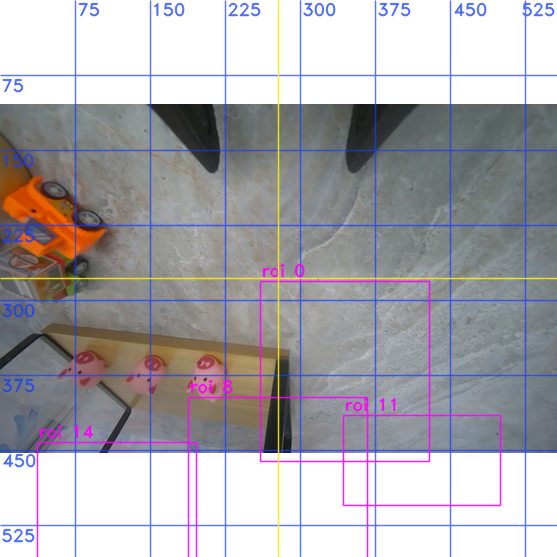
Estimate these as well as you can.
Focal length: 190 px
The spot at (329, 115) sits 3.6 inches from the camera.
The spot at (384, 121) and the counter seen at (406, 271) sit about 3.8 inches from each other.
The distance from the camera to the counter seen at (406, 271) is 5.3 inches.
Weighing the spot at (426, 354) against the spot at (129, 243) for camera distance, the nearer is the spot at (129, 243).
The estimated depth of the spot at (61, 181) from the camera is 5.0 inches.
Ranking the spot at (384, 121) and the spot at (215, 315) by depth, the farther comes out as the spot at (215, 315).
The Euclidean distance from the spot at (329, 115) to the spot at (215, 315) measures 6.5 inches.
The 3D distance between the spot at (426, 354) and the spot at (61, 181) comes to 12.2 inches.
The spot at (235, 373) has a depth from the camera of 8.7 inches.
